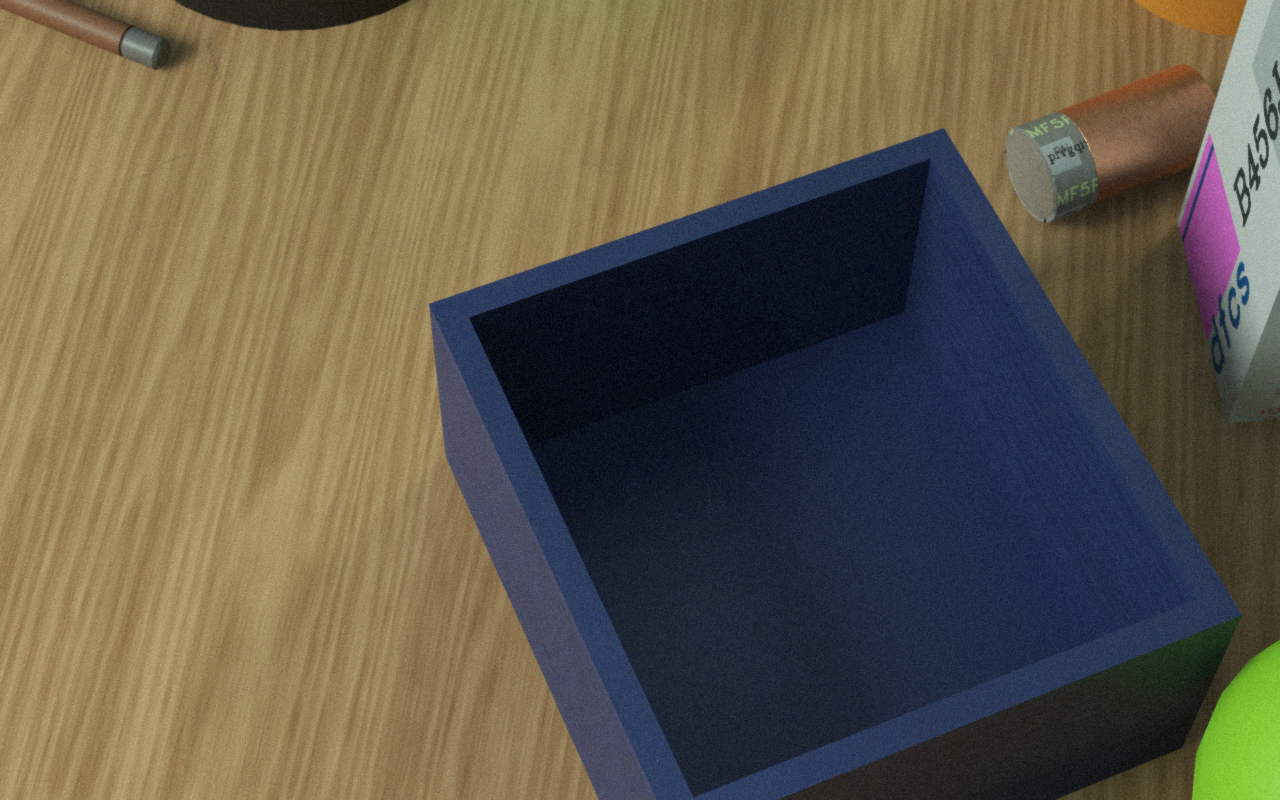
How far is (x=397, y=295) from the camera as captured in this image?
65.4 cm

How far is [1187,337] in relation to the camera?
2.132ft

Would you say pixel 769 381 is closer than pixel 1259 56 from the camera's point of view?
No

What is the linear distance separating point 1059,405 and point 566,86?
18.5cm

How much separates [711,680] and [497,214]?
0.475ft

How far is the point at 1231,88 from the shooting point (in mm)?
612

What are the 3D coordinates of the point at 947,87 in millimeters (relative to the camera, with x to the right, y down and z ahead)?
(83, -84, 692)

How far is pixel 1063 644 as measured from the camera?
60.0 centimetres

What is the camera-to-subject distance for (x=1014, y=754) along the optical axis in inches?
21.52

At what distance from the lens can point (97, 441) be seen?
631 mm

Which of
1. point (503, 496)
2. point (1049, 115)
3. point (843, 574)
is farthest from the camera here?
point (1049, 115)

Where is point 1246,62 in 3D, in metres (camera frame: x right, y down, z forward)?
(0.141, -0.078, 0.598)

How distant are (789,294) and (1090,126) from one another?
0.095m

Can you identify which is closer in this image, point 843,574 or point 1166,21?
point 843,574

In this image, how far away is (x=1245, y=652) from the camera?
60.3cm

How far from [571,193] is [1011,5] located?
13.6cm

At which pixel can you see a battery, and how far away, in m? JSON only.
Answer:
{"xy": [1109, 143], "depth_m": 0.651}

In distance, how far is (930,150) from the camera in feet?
1.957
